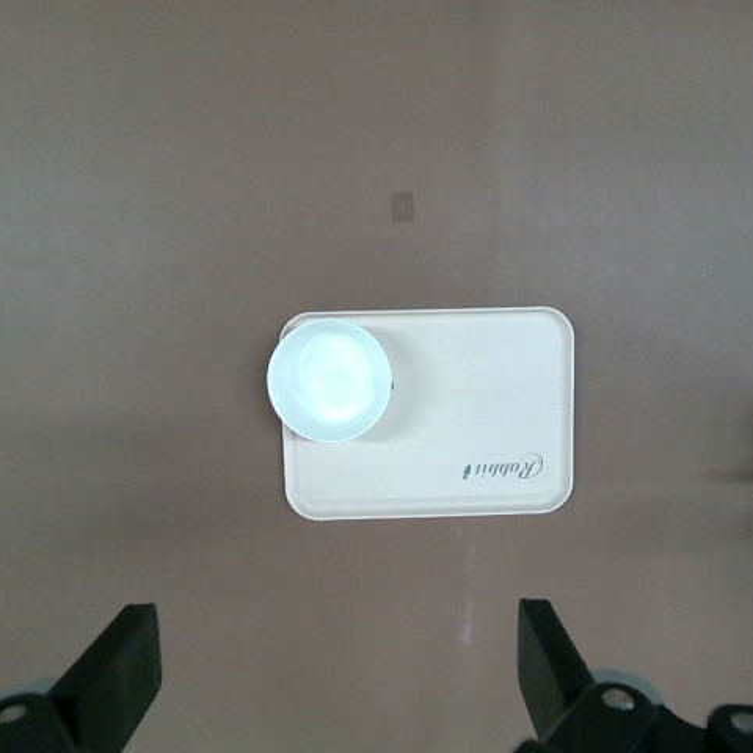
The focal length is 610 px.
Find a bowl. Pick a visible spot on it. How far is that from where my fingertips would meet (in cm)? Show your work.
Where the fingertips would meet: pixel (341, 613), depth ≈ 16.4 cm
Bowl: pixel (328, 372), depth ≈ 61.9 cm
Ahead = object depth - fingertip depth = 61.9 - 16.4 = 45.5 cm
Right of the fingertips ≈ -4.2 cm
Down from the fingertips ≈ -7.3 cm
Straight-line distance = √(ahead² + right² + down²) = √(45.5² + (-4.2)² + (-7.3)²) = 46.3 cm
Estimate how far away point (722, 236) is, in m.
0.630
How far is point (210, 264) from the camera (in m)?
0.624
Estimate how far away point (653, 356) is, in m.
0.643
